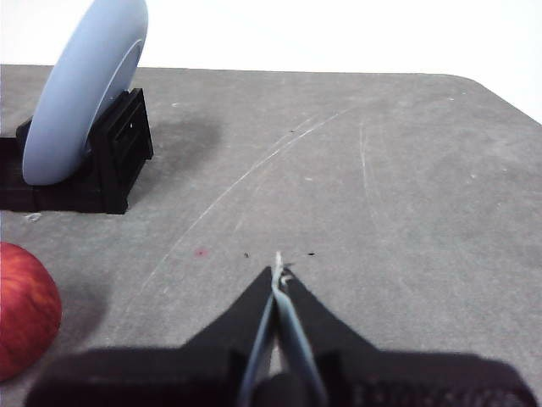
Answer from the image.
Q: What's the range from the camera to the blue plate at pixel x=80, y=103 in cm? Digits only.
A: 27.0
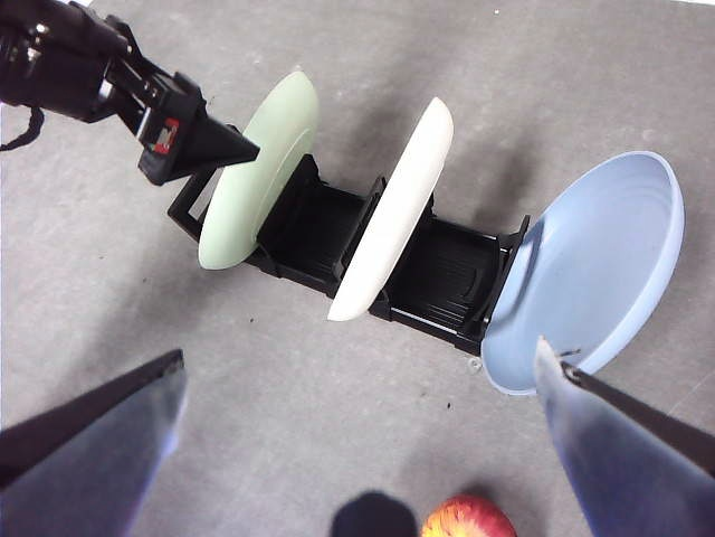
Q: What's the range from the camera to the spot at x=636, y=444 in cm? Digits only.
A: 7.9
